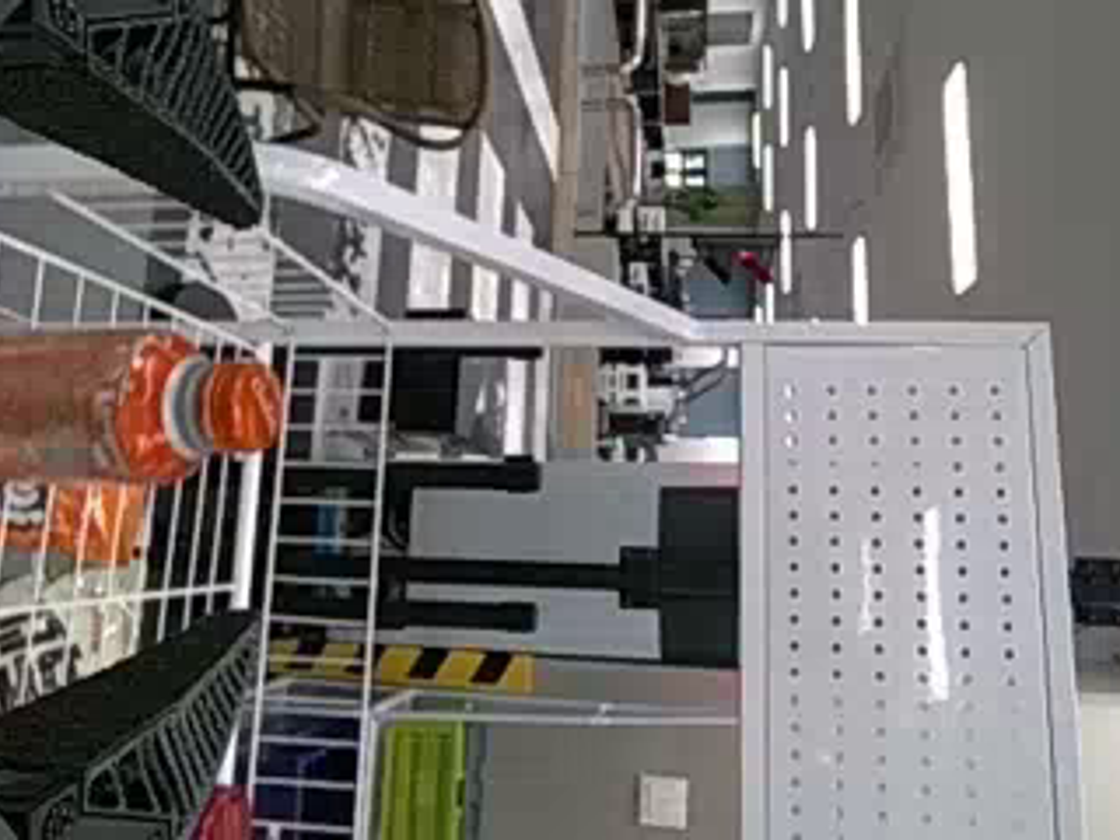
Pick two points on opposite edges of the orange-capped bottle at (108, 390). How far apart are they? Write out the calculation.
Real size: about 6.0 cm
Edge pixels: (108, 330), (108, 477)
Apparent size = 477 - 330 = 147 px
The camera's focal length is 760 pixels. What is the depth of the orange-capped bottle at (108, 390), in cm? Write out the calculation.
Distance = focal length * real size / apparent size = 760 * 6.0 / 147 = 31.0 cm
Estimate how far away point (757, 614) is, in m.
0.471
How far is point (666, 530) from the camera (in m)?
1.454
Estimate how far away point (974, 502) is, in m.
0.465
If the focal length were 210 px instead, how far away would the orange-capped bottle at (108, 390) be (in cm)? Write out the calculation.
Distance = focal length * real size / apparent size = 210 * 6.0 / 147 = 8.6 cm
